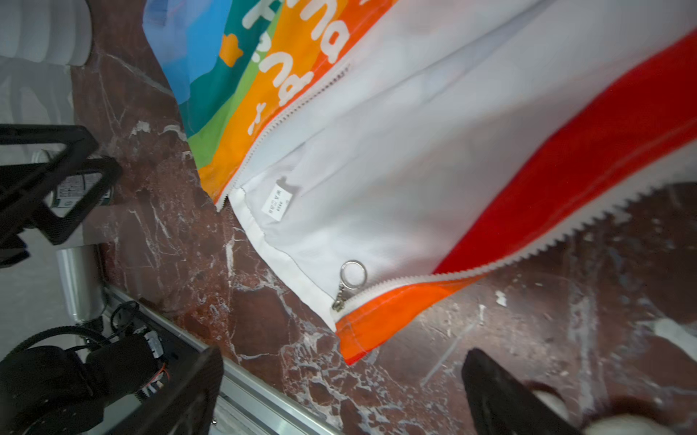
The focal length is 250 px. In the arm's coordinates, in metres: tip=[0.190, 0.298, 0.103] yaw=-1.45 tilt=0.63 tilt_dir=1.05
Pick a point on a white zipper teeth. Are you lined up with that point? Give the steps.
White zipper teeth: at (591, 213)
Where the gripper would land if lowered vertically: (395, 289)
Offset right in the picture: about 0.083 m
Offset up in the picture: about 0.051 m
Picture right, in the arm's axes = (cos(yaw), sin(yaw)) = (cos(-1.45), sin(-1.45)) = (0.121, -0.993)
Picture up, in the arm's axes = (-sin(yaw), cos(yaw)) = (0.993, 0.121)
Move = offset right * picture right + offset up * picture up = 0.083 * (0.121, -0.993) + 0.051 * (0.993, 0.121) = (0.061, -0.076) m
Goal = tip + move = (0.190, 0.298) + (0.061, -0.076) = (0.251, 0.222) m
Length of the move = sqrt(0.061^2 + (-0.076)^2) = 0.097 m
Lined up (within 0.02 m)? 0.097 >= 0.02, so no
